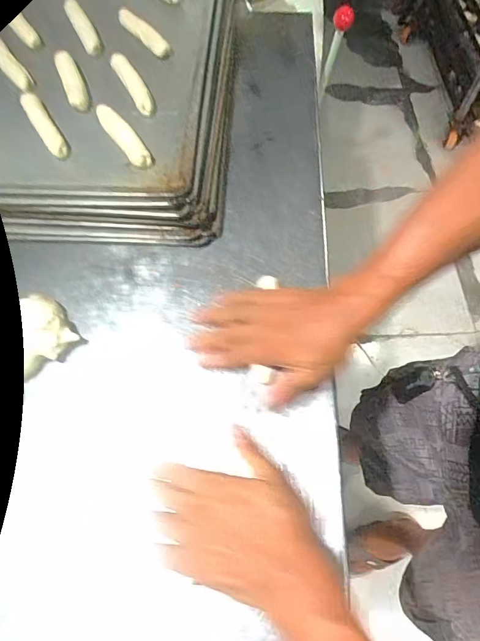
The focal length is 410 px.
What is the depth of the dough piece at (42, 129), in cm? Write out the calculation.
Edge pixels: (23, 93), (65, 159)
Actual size ~ 9.0 cm
Apparent size = sqrt((65 - 23)**2 + (159 - 93)**2) = 78 px
Distance = focal length * actual size / apparent size = 410 * 9.0 / 78 = 47.3 cm
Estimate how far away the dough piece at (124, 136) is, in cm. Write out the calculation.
Edge pixels: (98, 104), (149, 168)
Actual size ~ 9.1 cm
Apparent size = sqrt((149 - 98)**2 + (168 - 104)**2) = 82 px
Distance = focal length * actual size / apparent size = 410 * 9.1 / 82 = 45.5 cm
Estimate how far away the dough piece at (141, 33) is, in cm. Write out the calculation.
Edge pixels: (119, 10), (169, 55)
Actual size ~ 8.9 cm
Apparent size = sqrt((169 - 119)**2 + (55 - 10)**2) = 67 px
Distance = focal length * actual size / apparent size = 410 * 8.9 / 67 = 54.5 cm
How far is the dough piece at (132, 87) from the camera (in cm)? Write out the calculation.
Edge pixels: (114, 53), (152, 114)
Actual size ~ 8.7 cm
Apparent size = sqrt((152 - 114)**2 + (114 - 53)**2) = 72 px
Distance = focal length * actual size / apparent size = 410 * 8.7 / 72 = 49.5 cm
